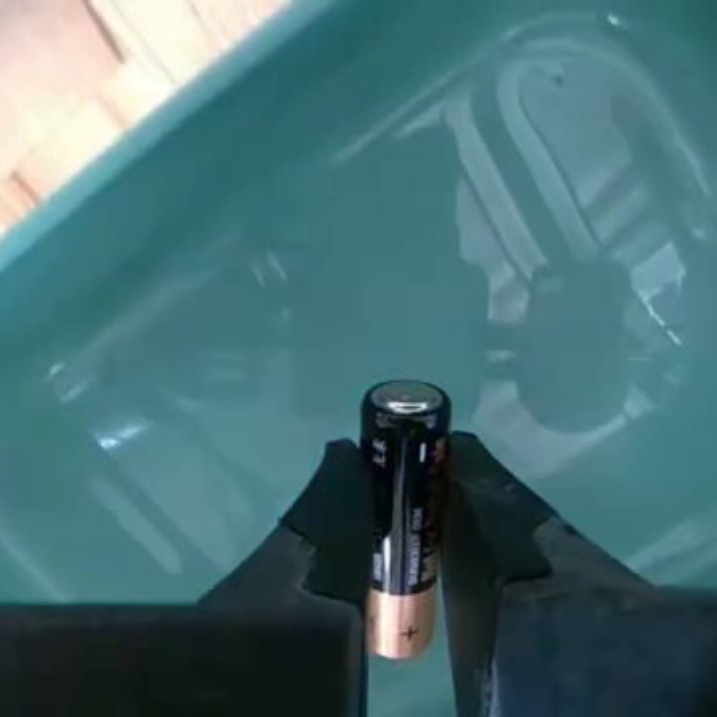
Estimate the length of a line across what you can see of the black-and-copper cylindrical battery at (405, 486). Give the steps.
Real size ≈ 3.9 cm
Edge pixels: (405, 381), (405, 658)
Size in pixels = 658 - 381 = 277 px
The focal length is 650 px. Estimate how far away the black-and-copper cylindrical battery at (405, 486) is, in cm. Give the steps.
Distance = focal length × real size / size in pixels = 650 × 3.9 / 277 = 9.2 cm
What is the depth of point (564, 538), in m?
0.07
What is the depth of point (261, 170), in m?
0.12
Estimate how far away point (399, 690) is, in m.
0.15
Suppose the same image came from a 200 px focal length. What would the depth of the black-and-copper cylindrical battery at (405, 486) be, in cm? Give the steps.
Distance = focal length × real size / size in pixels = 200 × 3.9 / 277 = 2.8 cm
